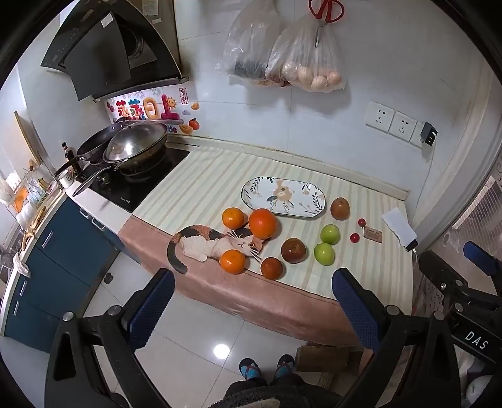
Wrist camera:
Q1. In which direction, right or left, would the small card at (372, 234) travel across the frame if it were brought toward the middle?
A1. Left.

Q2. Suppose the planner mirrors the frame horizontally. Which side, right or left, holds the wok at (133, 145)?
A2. Right.

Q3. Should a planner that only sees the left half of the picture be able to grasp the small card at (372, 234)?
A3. No.

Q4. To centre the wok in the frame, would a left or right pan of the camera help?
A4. Left.

